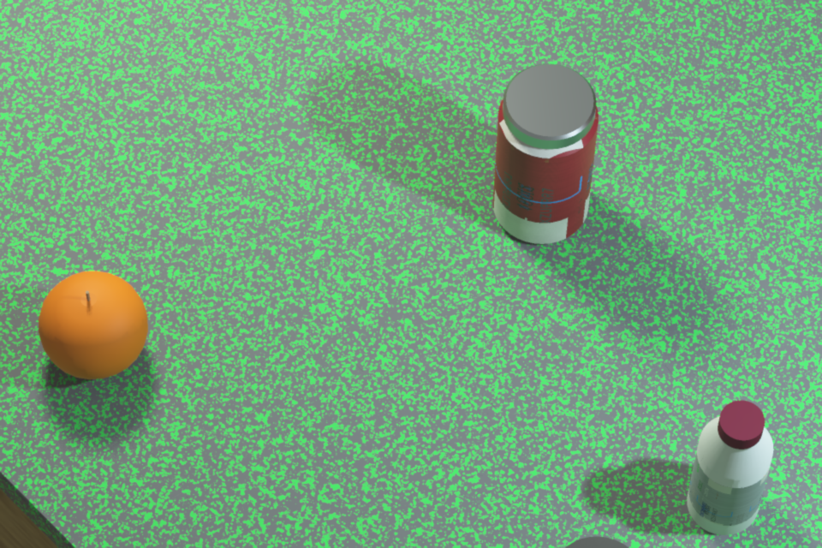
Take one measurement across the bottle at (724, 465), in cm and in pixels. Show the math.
True size: about 4.9 cm
Edges: (695, 458), (766, 476)
Size in pixels = sqrt((766 - 695)^2 + (476 - 458)^2) = 73 px
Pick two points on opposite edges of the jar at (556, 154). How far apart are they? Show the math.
True size: about 6.9 cm
Edges: (496, 149), (593, 157)
Size in pixels = sqrt((593 - 496)^2 + (157 - 149)^2) = 97 px
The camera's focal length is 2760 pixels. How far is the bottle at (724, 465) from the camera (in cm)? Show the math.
Depth = focal length * true size / size in pixels = 2760 * 4.9 / 73 = 185.3 cm
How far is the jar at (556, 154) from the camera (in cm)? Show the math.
Depth = focal length * true size / size in pixels = 2760 * 6.9 / 97 = 196.3 cm
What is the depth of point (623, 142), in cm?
207.8
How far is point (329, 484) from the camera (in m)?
1.928
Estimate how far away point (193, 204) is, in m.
2.046
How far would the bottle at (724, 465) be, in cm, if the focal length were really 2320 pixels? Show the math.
Depth = focal length * true size / size in pixels = 2320 * 4.9 / 73 = 155.7 cm
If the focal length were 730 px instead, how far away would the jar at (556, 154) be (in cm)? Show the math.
Depth = focal length * true size / size in pixels = 730 * 6.9 / 97 = 51.9 cm
